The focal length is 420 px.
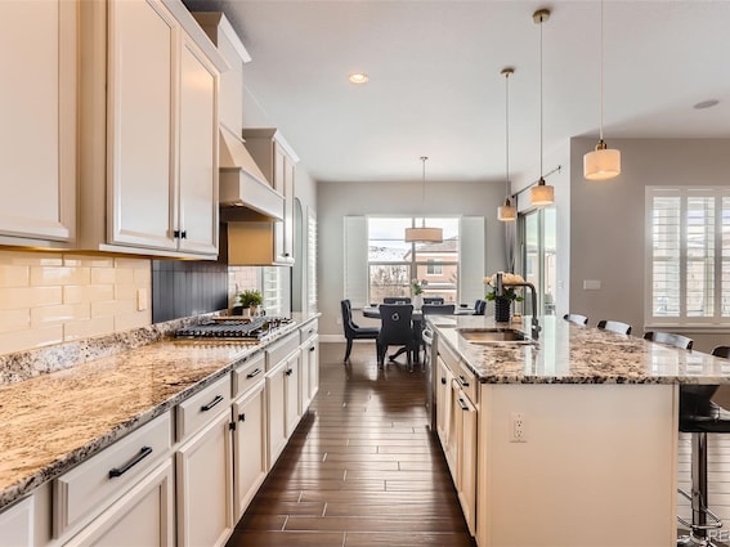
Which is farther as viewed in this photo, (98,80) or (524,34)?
(524,34)

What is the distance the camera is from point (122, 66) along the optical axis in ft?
5.00

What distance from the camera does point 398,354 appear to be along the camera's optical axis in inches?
224

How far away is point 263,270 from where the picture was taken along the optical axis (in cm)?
433

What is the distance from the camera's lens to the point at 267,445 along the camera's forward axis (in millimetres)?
2409

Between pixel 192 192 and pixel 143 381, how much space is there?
917 mm

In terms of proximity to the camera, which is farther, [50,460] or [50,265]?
[50,265]

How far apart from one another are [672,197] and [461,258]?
10.9 ft

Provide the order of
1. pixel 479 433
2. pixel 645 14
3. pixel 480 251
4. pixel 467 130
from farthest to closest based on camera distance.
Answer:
1. pixel 480 251
2. pixel 467 130
3. pixel 645 14
4. pixel 479 433

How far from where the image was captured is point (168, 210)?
71.9 inches

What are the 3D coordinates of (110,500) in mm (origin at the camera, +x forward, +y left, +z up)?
(1091, 646, -576)

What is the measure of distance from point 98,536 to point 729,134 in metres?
6.61

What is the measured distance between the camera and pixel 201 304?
2.90 meters

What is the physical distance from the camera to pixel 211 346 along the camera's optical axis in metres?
2.20

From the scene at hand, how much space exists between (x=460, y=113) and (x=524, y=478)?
3597mm

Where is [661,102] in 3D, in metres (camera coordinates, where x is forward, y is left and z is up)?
(3.90, -2.83, 1.63)

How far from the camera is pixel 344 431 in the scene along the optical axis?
132 inches

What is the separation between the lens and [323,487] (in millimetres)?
2522

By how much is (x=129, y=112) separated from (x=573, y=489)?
222 centimetres

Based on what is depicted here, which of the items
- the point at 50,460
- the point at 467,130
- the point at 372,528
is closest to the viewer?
the point at 50,460

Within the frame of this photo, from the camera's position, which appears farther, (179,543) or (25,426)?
(179,543)

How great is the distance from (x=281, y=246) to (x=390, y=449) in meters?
1.75

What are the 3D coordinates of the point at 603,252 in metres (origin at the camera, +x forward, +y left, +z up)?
(4.99, -2.90, 0.25)
